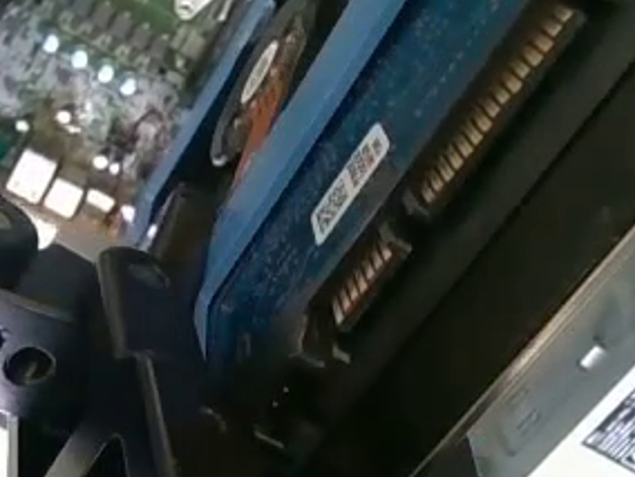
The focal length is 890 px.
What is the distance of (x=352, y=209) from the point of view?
0.11 meters

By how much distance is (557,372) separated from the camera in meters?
0.41

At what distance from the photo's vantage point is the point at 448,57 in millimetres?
103

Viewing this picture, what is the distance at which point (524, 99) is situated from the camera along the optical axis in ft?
0.31

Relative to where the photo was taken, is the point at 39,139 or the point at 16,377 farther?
the point at 39,139

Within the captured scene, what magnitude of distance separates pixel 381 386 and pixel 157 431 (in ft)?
0.10

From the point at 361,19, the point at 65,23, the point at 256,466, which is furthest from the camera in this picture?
the point at 65,23

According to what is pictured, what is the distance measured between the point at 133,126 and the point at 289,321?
0.36m

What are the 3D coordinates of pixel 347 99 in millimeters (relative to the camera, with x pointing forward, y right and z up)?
(121, 4, 18)

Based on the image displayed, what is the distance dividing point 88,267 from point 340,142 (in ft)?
0.12

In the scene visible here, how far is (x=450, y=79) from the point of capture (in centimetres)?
10.0

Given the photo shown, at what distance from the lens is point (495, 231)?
0.10m

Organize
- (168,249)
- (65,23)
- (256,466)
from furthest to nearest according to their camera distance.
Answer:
(65,23) > (168,249) > (256,466)

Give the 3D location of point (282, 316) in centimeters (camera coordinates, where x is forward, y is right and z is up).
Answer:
(11.0, -0.4, -1.0)

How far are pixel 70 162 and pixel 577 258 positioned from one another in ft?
1.30

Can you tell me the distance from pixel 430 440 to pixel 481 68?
42 mm

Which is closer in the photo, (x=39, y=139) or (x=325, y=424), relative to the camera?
(x=325, y=424)

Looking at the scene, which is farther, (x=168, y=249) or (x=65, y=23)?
(x=65, y=23)

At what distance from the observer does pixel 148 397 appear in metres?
0.09

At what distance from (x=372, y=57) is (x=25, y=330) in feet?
0.19

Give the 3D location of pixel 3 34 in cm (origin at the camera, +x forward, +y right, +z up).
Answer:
(42.9, -15.4, 10.0)

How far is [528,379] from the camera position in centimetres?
42.5

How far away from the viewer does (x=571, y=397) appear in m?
0.39
